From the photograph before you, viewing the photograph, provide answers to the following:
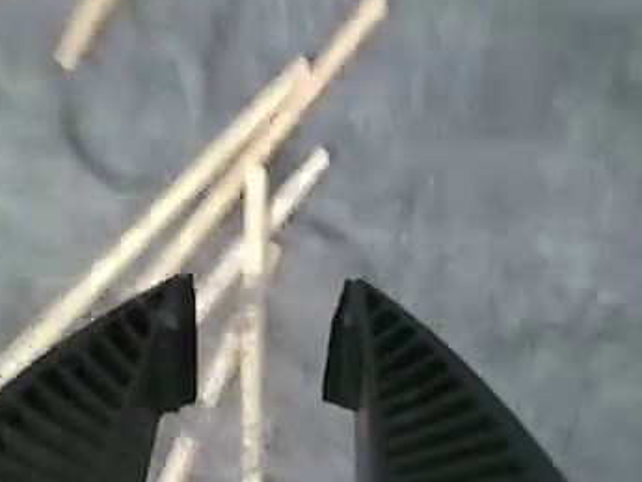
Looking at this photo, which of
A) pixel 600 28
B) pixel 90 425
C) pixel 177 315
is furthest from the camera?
pixel 600 28

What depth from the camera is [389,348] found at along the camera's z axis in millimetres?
113

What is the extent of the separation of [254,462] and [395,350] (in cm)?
15.9

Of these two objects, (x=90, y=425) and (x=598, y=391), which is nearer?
(x=90, y=425)

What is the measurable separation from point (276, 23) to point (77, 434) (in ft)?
0.535

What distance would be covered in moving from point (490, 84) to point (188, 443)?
5.42 inches

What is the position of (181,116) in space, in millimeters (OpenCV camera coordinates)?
(-40, -36, 240)

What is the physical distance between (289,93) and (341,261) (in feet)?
0.165

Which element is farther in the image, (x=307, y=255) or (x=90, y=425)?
(x=307, y=255)

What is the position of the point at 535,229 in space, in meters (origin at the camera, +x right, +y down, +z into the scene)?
(0.059, -0.003, 0.243)

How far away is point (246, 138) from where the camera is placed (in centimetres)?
24.1

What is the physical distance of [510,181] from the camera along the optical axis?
0.241 metres

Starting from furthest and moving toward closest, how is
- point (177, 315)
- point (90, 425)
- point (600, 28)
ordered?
point (600, 28), point (177, 315), point (90, 425)

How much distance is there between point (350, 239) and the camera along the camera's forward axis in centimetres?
24.4

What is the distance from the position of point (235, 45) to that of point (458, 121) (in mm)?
66

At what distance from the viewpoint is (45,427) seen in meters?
0.094

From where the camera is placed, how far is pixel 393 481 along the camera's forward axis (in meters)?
0.092

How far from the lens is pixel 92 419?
98 mm

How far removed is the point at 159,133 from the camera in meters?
0.241

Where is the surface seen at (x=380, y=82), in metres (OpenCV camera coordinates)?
(0.017, -0.044, 0.237)

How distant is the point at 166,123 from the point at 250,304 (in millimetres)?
58

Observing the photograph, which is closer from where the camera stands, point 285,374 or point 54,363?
point 54,363

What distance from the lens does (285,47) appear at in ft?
0.773
